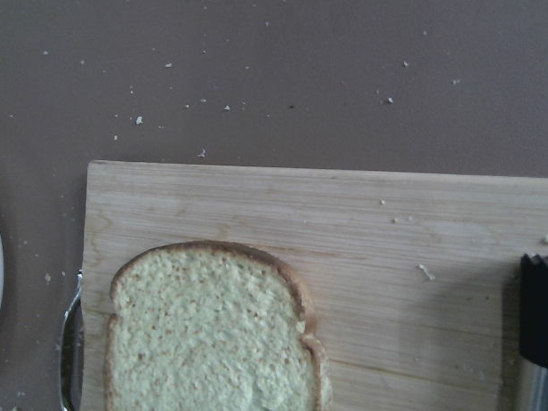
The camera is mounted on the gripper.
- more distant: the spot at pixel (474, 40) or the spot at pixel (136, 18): The spot at pixel (136, 18).
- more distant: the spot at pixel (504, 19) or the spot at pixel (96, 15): The spot at pixel (96, 15).
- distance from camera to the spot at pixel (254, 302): 173 mm.
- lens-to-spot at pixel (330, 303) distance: 180 mm.
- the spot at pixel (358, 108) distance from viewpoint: 199 mm.
